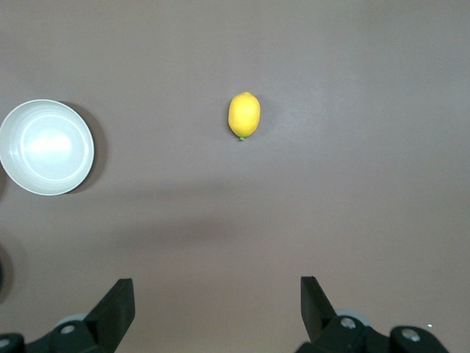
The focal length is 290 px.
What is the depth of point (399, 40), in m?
0.58
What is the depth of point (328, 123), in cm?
59.7
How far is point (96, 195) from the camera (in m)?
0.62
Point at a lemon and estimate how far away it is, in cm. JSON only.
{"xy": [245, 109], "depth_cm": 53.6}
